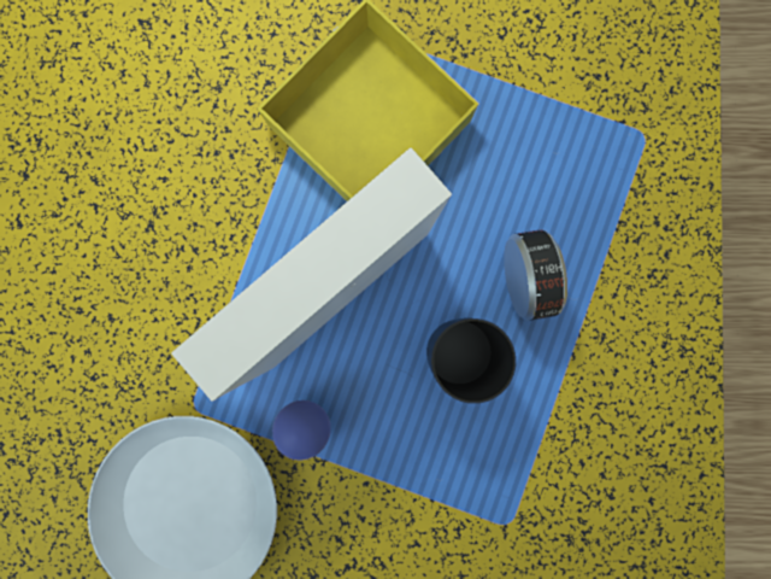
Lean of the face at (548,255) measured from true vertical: 69 degrees
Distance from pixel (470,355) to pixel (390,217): 22.8 centimetres
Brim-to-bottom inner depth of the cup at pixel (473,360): 8.2 centimetres
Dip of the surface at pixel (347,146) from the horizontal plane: 0 degrees
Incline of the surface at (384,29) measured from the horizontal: 90 degrees
